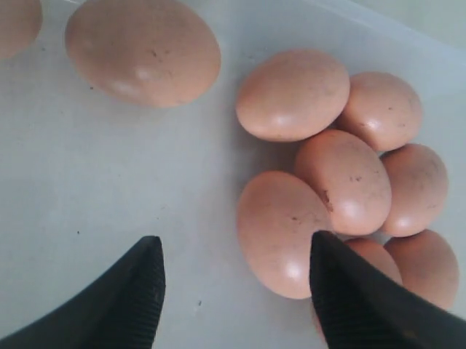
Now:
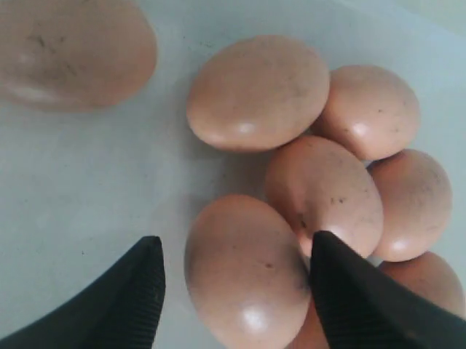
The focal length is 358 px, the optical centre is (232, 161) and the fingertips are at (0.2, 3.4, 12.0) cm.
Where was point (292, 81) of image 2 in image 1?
[322, 83]
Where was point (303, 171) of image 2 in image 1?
[327, 156]
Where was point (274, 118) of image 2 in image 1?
[308, 113]
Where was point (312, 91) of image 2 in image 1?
[338, 91]
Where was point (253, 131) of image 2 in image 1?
[291, 123]
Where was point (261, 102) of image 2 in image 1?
[297, 100]
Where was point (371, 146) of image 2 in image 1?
[383, 139]
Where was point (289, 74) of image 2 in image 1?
[319, 78]
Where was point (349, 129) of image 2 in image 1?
[365, 123]
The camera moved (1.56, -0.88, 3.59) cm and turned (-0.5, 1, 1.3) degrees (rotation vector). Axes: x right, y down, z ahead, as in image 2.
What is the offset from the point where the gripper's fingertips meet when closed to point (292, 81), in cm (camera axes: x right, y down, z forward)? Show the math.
In image 1: (322, 83)
Lens distortion: small
With the camera's turn undone = (322, 83) rotated by (0.5, -1, -1.3) degrees = (314, 78)
Shift in x = 314 - 292 = 22 px
Pixels from centre = 314 - 232 = 82 px
Depth = (focal length × move right - pixels from centre × move ahead) / shift = (358 × 1.56 - 82 × 3.59) / 22 = (558.48 - 294.38) / 22 = 264.1 / 22 = 12.0 cm
Right of the camera = (x - centre x) × depth / focal length = (292 - 232) × 12.0 / 358 = 2.0 cm
Down from the camera = (y - centre y) × depth / focal length = (81 - 161) × 12.0 / 358 = -2.7 cm
From the fingertips = (right, down, depth) - fingertips = (2.0, -2.7, 12.0) - (0.2, 3.4, 12.0) = (1.8, -6.1, 0.0) cm
Between the fingers? no
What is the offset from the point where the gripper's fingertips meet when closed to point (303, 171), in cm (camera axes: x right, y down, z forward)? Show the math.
In image 1: (327, 156)
Lens distortion: small
With the camera's turn undone = (327, 156) rotated by (0.5, -1, -1.3) degrees = (320, 151)
Shift in y = 151 - 171 = -20 px
Pixels from centre = 151 - 161 = -10 px
Depth = (focal length × move down - pixels from centre × move ahead) / shift = (358 × (-0.88) - (-10) × 3.59) / (-20) = (-315.04 - (-35.9)) / (-20) = -279.14 / (-20) = 14.0 cm
Right of the camera = (x - centre x) × depth / focal length = (303 - 232) × 14.0 / 358 = 2.8 cm
Down from the camera = (y - centre y) × depth / focal length = (171 - 161) × 14.0 / 358 = 0.4 cm
From the fingertips = (right, down, depth) - fingertips = (2.8, 0.4, 14.0) - (0.2, 3.4, 12.0) = (2.6, -3.0, 2.0) cm
Between the fingers? no
